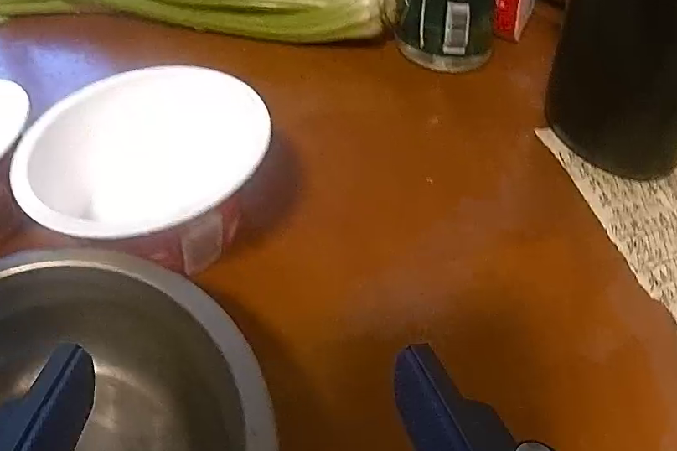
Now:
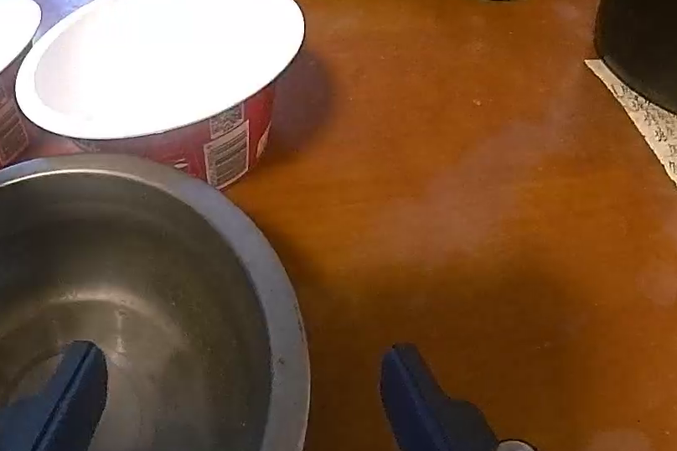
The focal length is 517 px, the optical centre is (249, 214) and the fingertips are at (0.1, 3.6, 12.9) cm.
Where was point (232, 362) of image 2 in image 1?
[210, 427]
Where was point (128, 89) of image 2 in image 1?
[110, 177]
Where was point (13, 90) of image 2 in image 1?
[7, 180]
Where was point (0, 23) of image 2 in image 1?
out of view
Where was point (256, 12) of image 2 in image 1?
[226, 113]
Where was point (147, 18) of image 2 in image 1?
[128, 114]
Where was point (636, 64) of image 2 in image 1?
[583, 133]
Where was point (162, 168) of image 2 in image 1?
[143, 262]
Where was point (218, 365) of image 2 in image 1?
[198, 430]
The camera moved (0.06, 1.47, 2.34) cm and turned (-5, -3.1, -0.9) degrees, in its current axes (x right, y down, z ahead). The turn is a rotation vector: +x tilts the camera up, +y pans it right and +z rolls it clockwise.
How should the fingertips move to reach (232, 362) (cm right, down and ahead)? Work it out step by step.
Same point in image 1: (210, 427)
Lens distortion: too large to triangulate
Estimated depth ≈ 13.5 cm
Right of the camera = (x - centre x) × depth / focal length = (232 - 249) × 13.5 / 517 = -0.4 cm
Down from the camera = (y - centre y) × depth / focal length = (362 - 214) × 13.5 / 517 = 3.9 cm
From the fingertips = (right, down, depth) - fingertips = (-0.4, 3.9, 13.5) - (0.1, 3.6, 12.9) = (-0.5, 0.3, 0.6) cm
Between the fingers? yes
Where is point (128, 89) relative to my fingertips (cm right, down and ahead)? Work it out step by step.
Same point in image 1: (110, 177)
Lens distortion: too large to triangulate
Estimated depth ≈ 22.0 cm
Right of the camera ≈ -5.4 cm
Down from the camera ≈ -5.5 cm
From the fingertips = (right, down, depth) - fingertips = (-5.4, -5.5, 22.0) - (0.1, 3.6, 12.9) = (-5.5, -9.1, 9.1) cm
Between the fingers? no
